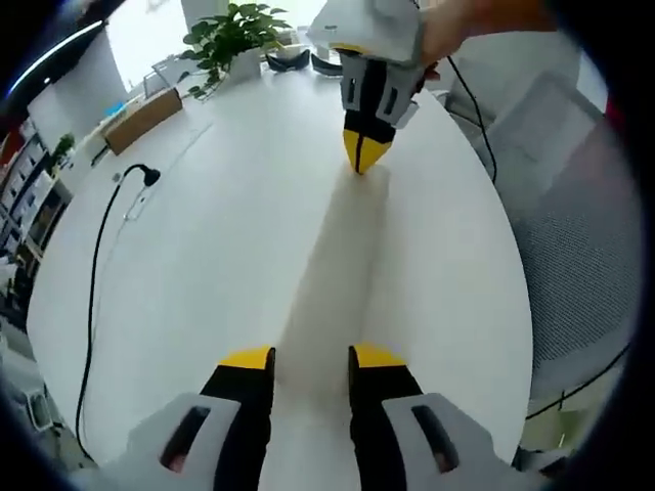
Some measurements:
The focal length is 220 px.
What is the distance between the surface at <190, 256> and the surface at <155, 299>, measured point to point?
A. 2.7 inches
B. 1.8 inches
A

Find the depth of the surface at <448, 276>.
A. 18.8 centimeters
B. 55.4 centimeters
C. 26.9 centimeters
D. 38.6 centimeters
A

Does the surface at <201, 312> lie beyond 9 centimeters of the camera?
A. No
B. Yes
B

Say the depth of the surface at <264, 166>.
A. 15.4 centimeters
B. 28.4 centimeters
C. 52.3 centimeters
B

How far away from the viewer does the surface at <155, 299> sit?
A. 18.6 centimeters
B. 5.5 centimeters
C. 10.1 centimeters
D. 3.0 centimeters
A

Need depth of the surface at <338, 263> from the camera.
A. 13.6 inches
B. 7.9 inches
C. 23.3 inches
B

